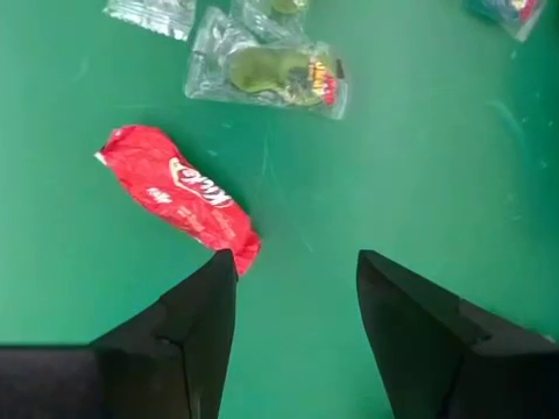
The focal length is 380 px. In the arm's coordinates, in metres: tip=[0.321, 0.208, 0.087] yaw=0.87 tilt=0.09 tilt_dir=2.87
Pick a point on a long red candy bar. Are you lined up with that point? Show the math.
Long red candy bar: at (177, 193)
Spot straight below the gripper: (288, 199)
Offset right in the image ≈ -0.050 m
Offset up in the image ≈ 0.009 m
Image right, in the arm's axes = (cos(yaw), sin(yaw)) = (cos(0.87), sin(0.87)) = (0.645, 0.764)
Image up, in the arm's axes = (-sin(yaw), cos(yaw)) = (-0.764, 0.645)
Move = offset right × image right + offset up × image up = -0.050 × (0.645, 0.764) + 0.009 × (-0.764, 0.645) = (-0.039, -0.032) m
Target = tip + move = (0.321, 0.208) + (-0.039, -0.032) = (0.282, 0.176) m
Length of the move = √((-0.039)² + (-0.032)²) = 0.050 m
Lined up (within 0.02 m)? 0.050 ≥ 0.02, so no
